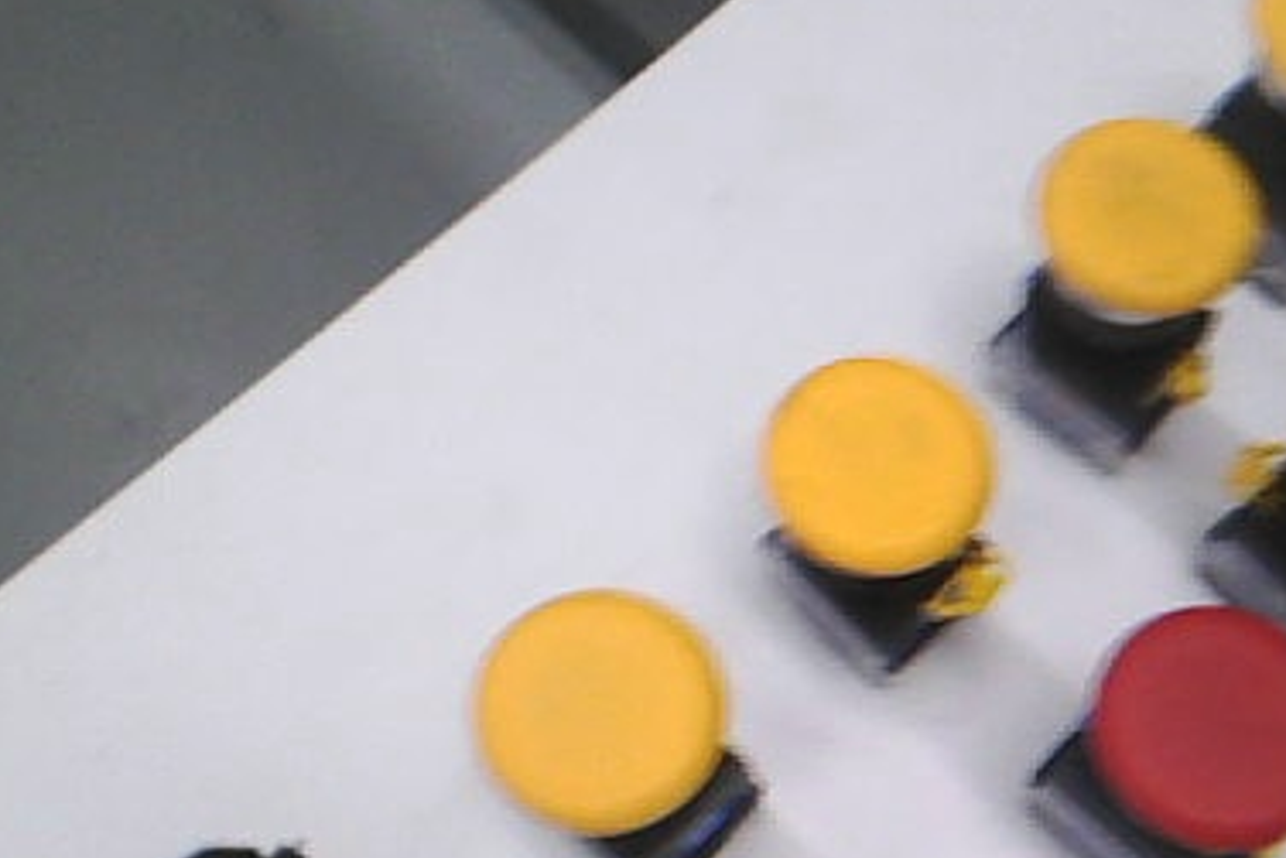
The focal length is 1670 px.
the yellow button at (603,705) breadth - 0.036 m
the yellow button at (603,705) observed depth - 0.251 m
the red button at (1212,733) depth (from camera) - 0.253 m
